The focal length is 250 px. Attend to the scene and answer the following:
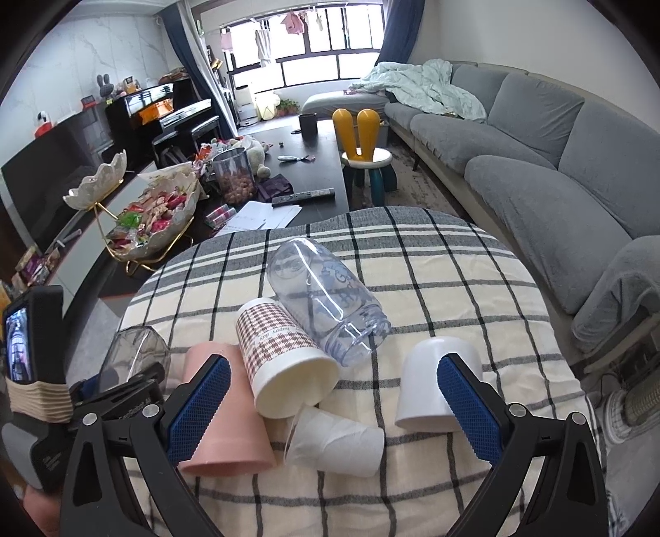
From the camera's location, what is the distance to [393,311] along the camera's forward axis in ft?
0.860

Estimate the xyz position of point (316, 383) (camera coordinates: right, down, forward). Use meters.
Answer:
(-0.014, 0.075, 0.182)

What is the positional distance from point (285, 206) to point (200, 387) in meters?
0.557

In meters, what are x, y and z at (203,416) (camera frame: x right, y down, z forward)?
(-0.050, 0.050, 0.079)

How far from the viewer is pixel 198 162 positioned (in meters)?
0.721

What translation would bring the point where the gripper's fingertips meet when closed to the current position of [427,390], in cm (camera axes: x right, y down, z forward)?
(6.0, 3.2, 1.9)

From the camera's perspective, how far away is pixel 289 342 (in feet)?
0.583

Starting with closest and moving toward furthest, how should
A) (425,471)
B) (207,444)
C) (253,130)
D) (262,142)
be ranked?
1. (207,444)
2. (425,471)
3. (262,142)
4. (253,130)

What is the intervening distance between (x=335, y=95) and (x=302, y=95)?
83.69 inches

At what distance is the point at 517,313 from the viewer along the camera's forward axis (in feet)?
0.775

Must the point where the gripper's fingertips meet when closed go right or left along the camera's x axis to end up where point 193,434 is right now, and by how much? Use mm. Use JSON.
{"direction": "left", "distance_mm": 51}

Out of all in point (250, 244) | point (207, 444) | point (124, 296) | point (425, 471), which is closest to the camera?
point (207, 444)

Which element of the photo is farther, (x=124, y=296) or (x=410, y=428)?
(x=124, y=296)

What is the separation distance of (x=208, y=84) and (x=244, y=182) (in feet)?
9.272

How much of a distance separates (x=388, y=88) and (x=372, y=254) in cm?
210.1

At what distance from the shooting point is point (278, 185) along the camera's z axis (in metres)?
0.651

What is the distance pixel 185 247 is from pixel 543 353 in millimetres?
683

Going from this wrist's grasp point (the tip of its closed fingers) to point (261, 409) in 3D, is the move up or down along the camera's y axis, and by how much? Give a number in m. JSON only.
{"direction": "down", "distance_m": 0.053}

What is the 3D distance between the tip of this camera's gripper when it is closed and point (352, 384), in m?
0.103

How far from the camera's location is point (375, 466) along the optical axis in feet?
0.453

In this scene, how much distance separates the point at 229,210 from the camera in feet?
1.906

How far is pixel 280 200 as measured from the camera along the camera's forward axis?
1.948 ft

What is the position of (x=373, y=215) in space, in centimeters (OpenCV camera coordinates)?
(6.0, -10.3, 37.3)

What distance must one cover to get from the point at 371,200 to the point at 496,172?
0.704 meters

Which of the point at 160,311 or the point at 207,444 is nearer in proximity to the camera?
the point at 207,444

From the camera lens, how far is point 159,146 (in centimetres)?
159.6
